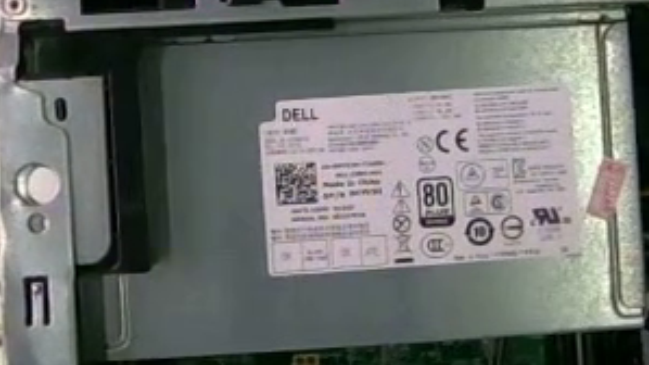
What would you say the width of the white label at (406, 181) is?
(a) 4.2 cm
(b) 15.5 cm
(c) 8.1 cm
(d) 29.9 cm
(a) 4.2 cm
